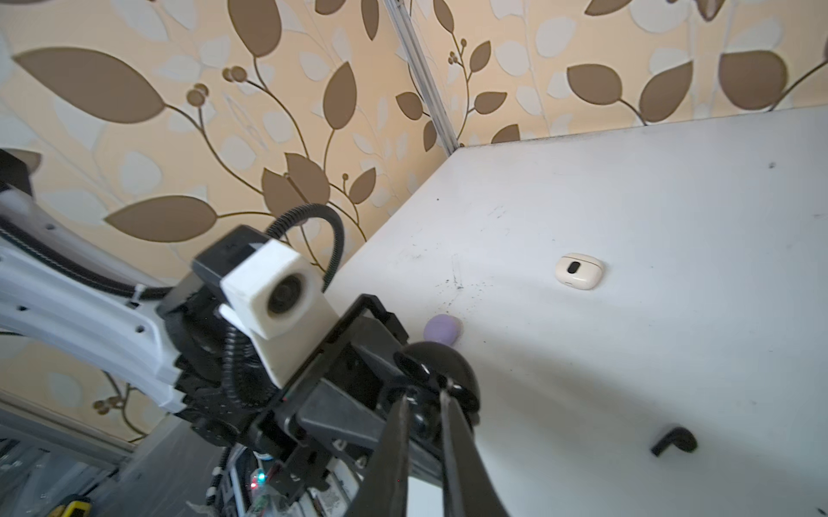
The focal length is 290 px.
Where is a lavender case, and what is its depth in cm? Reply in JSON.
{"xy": [441, 328], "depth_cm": 40.3}
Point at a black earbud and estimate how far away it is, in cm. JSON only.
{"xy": [674, 440], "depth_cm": 23.2}
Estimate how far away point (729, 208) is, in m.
0.358
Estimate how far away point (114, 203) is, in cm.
48.6
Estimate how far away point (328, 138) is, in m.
0.704
